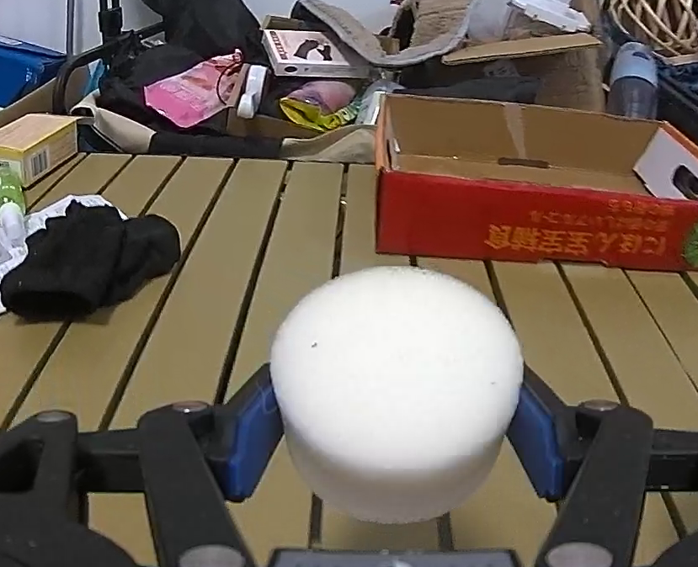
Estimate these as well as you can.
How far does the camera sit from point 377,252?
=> 503mm
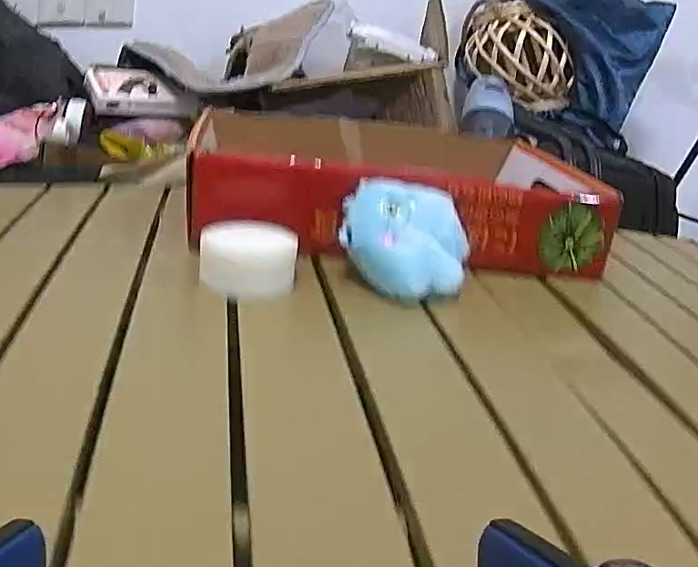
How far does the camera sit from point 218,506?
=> 229mm
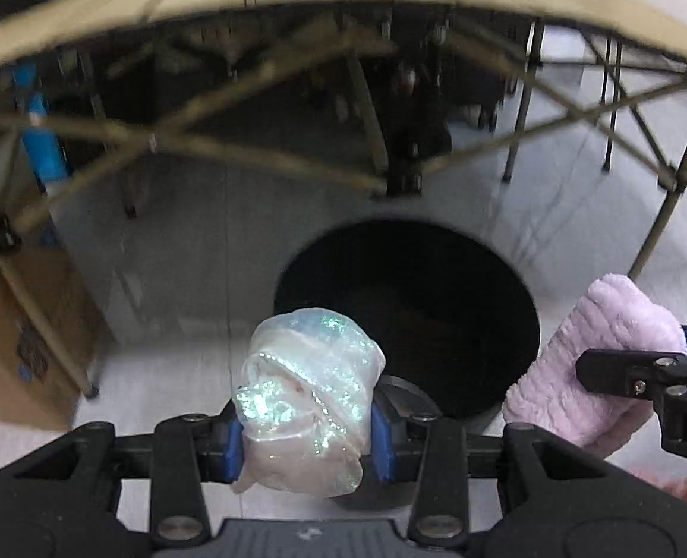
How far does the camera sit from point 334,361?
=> 132mm
